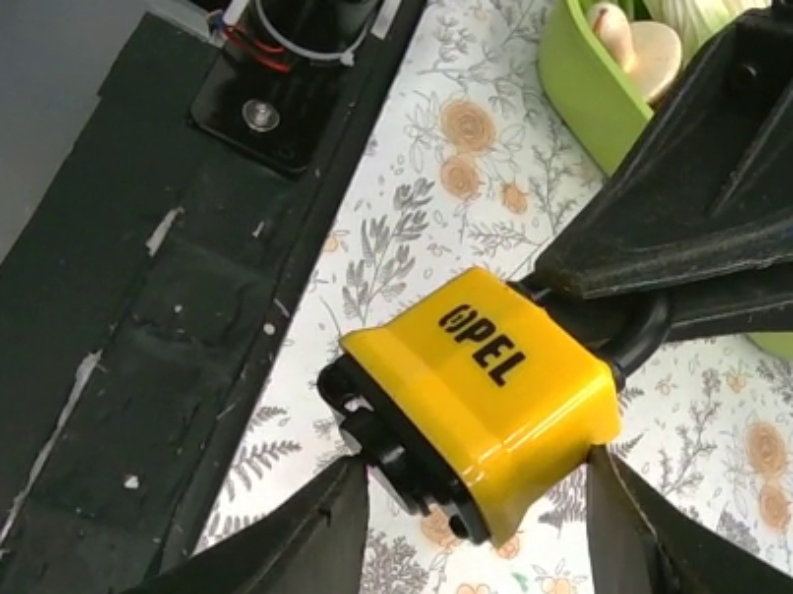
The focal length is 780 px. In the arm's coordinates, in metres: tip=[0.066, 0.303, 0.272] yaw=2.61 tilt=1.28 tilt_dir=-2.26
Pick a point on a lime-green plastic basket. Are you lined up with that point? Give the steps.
Lime-green plastic basket: at (587, 85)
Going straight down, the gripper lands at: (477, 469)
Gap right in the picture ≈ 0.172 m
Gap up in the picture ≈ 0.312 m
Picture right, in the arm's axes = (cos(yaw), sin(yaw)) = (cos(2.61), sin(2.61)) = (-0.862, 0.507)
Picture up, in the arm's axes = (-sin(yaw), cos(yaw)) = (-0.507, -0.862)
Move = gap right × picture right + gap up × picture up = 0.172 × (-0.862, 0.507) + 0.312 × (-0.507, -0.862) = (-0.306, -0.182) m
New position = tip + move = (0.066, 0.303) + (-0.306, -0.182) = (-0.240, 0.121) m
Distance to move = √((-0.306)² + (-0.182)²) = 0.356 m
Lined up (within 0.02 m)? 0.356 ≥ 0.02, so no
